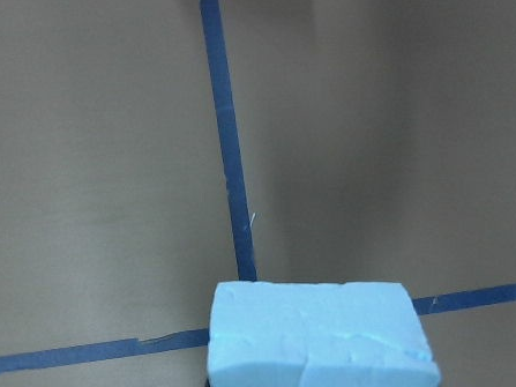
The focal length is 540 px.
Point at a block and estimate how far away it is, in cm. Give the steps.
Location: (324, 372)
Opposite edges: (210, 380), (438, 380)
Apparent span = 438 − 210 = 228 px
Physical span ≈ 5.6 cm
Depth = focal length × physical span / apparent span = 540 × 5.6 / 228 = 13.3 cm
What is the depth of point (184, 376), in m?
0.298
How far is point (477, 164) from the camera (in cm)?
29.0
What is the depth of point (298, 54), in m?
0.278
